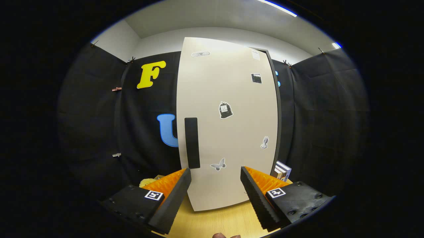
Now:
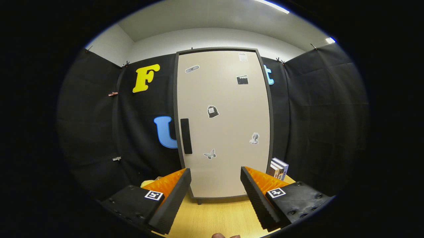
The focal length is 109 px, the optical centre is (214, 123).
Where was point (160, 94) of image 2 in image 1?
[164, 91]
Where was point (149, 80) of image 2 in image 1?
[154, 77]
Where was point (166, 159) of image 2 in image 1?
[167, 158]
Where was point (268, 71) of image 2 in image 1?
[275, 73]
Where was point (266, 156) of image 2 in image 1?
[272, 160]
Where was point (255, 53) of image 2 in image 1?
[265, 54]
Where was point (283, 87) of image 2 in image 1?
[289, 90]
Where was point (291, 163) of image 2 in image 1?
[294, 167]
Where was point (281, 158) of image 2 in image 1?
[283, 161]
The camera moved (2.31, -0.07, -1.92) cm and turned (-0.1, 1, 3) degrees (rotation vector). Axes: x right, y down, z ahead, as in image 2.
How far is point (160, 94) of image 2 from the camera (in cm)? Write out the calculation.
In image 1: (164, 91)
Lens distortion: too large to triangulate
Estimated depth ≈ 82.4 cm
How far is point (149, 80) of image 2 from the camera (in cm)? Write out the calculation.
In image 1: (154, 77)
Lens distortion: too large to triangulate
Estimated depth ≈ 80.0 cm
